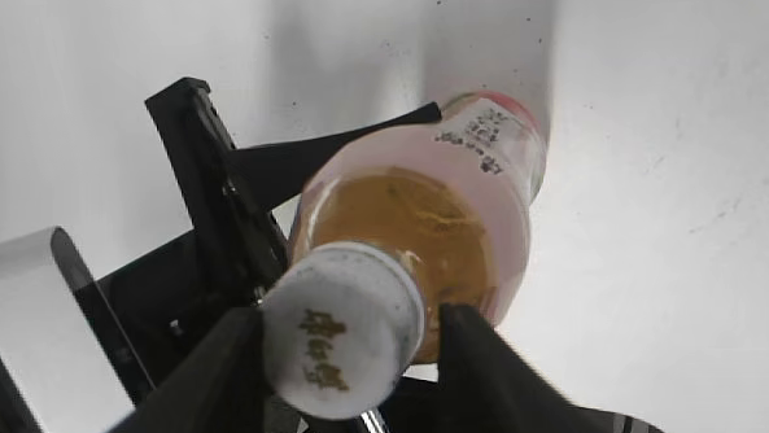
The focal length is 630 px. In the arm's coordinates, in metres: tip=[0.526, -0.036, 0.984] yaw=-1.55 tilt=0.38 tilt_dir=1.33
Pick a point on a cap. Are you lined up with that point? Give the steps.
Cap: at (343, 346)
Going straight down, the gripper lands at: (350, 354)
Offset right in the image ≈ 0.003 m
Offset up in the image ≈ 0.010 m
Image right, in the arm's axes = (cos(yaw), sin(yaw)) = (cos(-1.55), sin(-1.55)) = (0.021, -1.000)
Image up, in the arm's axes = (-sin(yaw), cos(yaw)) = (1.000, 0.021)
Move = offset right × image right + offset up × image up = 0.003 × (0.021, -1.000) + 0.010 × (1.000, 0.021) = (0.010, -0.003) m
New position = tip + move = (0.526, -0.036) + (0.010, -0.003) = (0.536, -0.039) m
Length of the move = √(0.010² + (-0.003)²) = 0.010 m
Lined up (within 0.02 m)? 0.010 < 0.02, so yes
